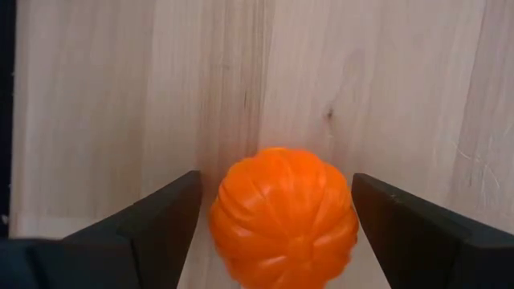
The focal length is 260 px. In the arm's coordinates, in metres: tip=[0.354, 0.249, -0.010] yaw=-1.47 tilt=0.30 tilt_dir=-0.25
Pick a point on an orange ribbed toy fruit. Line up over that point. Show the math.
Orange ribbed toy fruit: at (283, 217)
Spot straight below the gripper: (280, 186)
Error right in the image ≈ -0.006 m
Error up in the image ≈ 0.000 m
Image right, in the arm's axes = (cos(yaw), sin(yaw)) = (cos(-1.47), sin(-1.47)) = (0.101, -0.995)
Image up, in the arm's axes = (-sin(yaw), cos(yaw)) = (0.995, 0.101)
Move = error right × image right + error up × image up = -0.006 × (0.101, -0.995) + 0.000 × (0.995, 0.101) = (-0.001, 0.006) m
New position = tip + move = (0.354, 0.249) + (-0.001, 0.006) = (0.353, 0.255) m
Distance to move = √((-0.001)² + 0.006²) = 0.006 m
Lined up already (within 0.02 m)? 0.006 < 0.02, so yes
